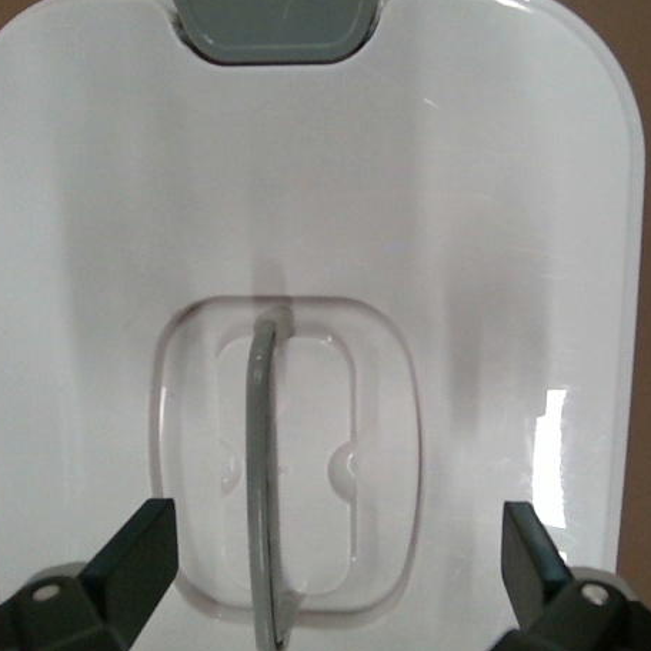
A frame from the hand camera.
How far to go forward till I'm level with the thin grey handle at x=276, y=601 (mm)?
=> 31 millimeters
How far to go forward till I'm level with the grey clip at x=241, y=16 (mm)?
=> 15 millimeters
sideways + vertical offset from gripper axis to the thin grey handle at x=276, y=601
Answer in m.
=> left 0.025 meters; down 0.042 meters
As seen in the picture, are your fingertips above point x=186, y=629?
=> yes
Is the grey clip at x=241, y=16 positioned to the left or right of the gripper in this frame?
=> left
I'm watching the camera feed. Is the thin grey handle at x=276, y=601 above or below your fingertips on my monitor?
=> below
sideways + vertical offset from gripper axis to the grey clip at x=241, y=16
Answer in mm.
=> left 30 millimeters; up 154 millimeters
